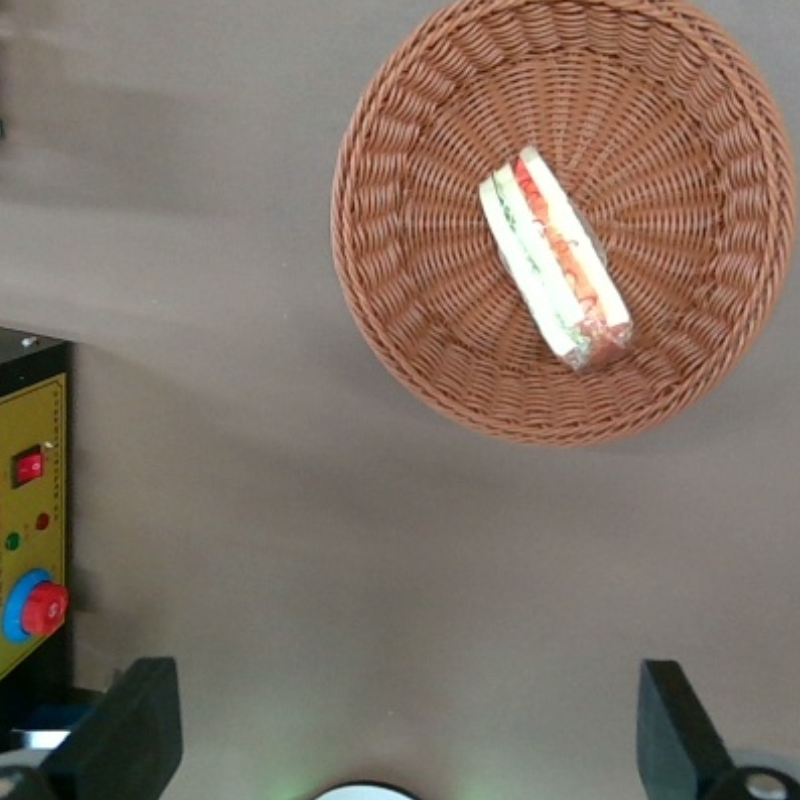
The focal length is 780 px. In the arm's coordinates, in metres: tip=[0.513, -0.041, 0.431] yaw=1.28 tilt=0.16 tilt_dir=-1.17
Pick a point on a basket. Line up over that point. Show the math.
Basket: at (428, 190)
Going straight down, the gripper lands at: (526, 339)
Gap right in the image ≈ -0.068 m
Gap up in the image ≈ 0.104 m
Image right, in the arm's axes = (cos(yaw), sin(yaw)) = (cos(1.28), sin(1.28)) = (0.287, 0.958)
Image up, in the arm's axes = (-sin(yaw), cos(yaw)) = (-0.958, 0.287)
Move = gap right × image right + gap up × image up = -0.068 × (0.287, 0.958) + 0.104 × (-0.958, 0.287) = (-0.119, -0.035) m
New position = tip + move = (0.513, -0.041) + (-0.119, -0.035) = (0.394, -0.076) m
Length of the move = √((-0.119)² + (-0.035)²) = 0.124 m
Lined up already (within 0.02 m)? 0.124 ≥ 0.02, so no
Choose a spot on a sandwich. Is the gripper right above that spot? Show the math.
Sandwich: at (557, 260)
Going straight down, the gripper lands at: (526, 339)
Gap right in the image ≈ 0.023 m
Gap up in the image ≈ 0.062 m
Image right, in the arm's axes = (cos(yaw), sin(yaw)) = (cos(1.28), sin(1.28)) = (0.287, 0.958)
Image up, in the arm's axes = (-sin(yaw), cos(yaw)) = (-0.958, 0.287)
Move = gap right × image right + gap up × image up = 0.023 × (0.287, 0.958) + 0.062 × (-0.958, 0.287) = (-0.053, 0.040) m
New position = tip + move = (0.513, -0.041) + (-0.053, 0.040) = (0.460, -0.001) m
Length of the move = √((-0.053)² + 0.040²) = 0.066 m
Lined up (within 0.02 m)? 0.066 ≥ 0.02, so no
